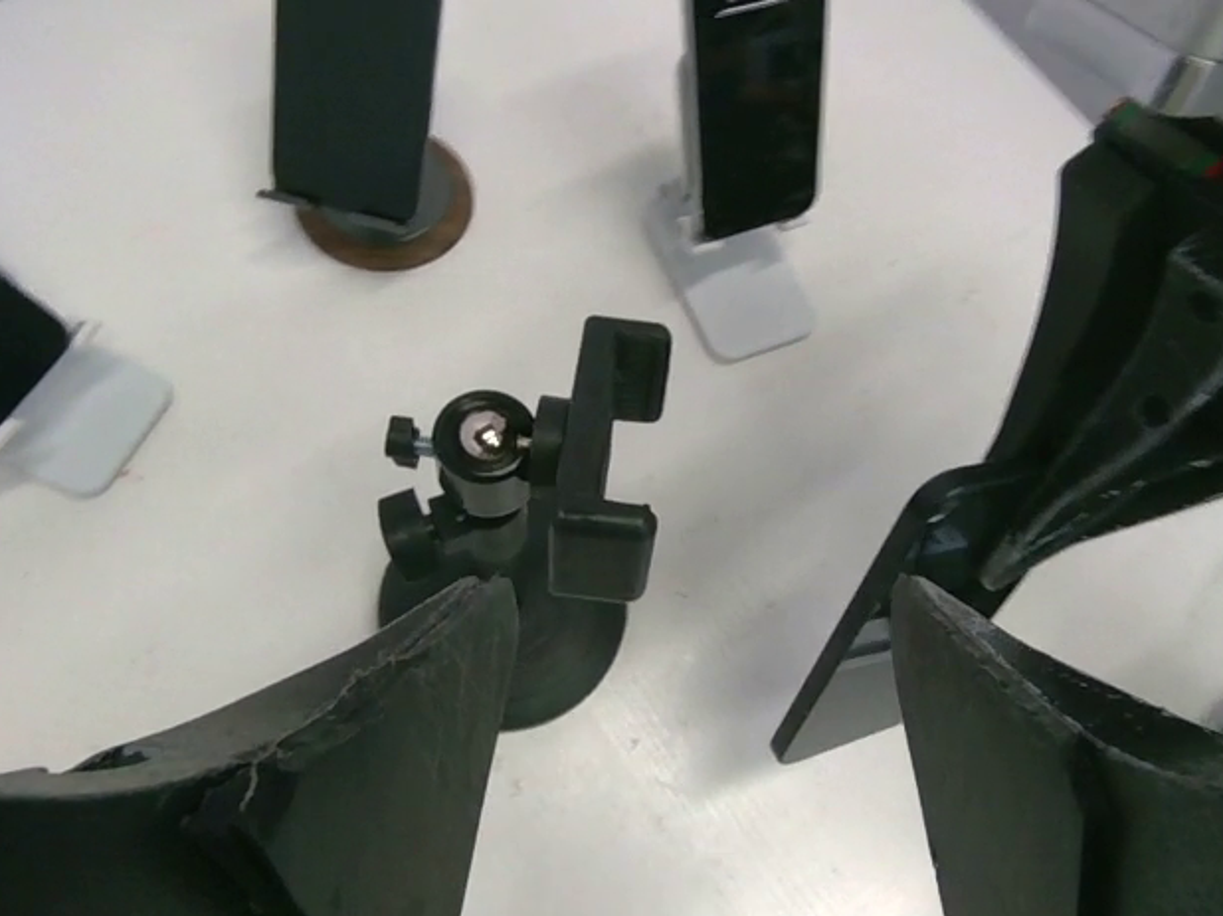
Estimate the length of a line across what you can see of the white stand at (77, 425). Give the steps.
Physical size ≈ 6.6 cm
Endpoints: (36, 480), (128, 361)
Size in the image = √((128 - 36)² + (480 - 361)²) = 150 px
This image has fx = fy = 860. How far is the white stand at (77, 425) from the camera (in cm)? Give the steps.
Distance from the camera = focal length × physical size / size in the image = 860 × 6.6 / 150 = 37.8 cm
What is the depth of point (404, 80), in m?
0.38
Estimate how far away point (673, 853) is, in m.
0.38
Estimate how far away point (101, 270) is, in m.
0.42
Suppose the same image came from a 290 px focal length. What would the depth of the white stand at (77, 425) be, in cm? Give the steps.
Distance from the camera = focal length × physical size / size in the image = 290 × 6.6 / 150 = 12.8 cm
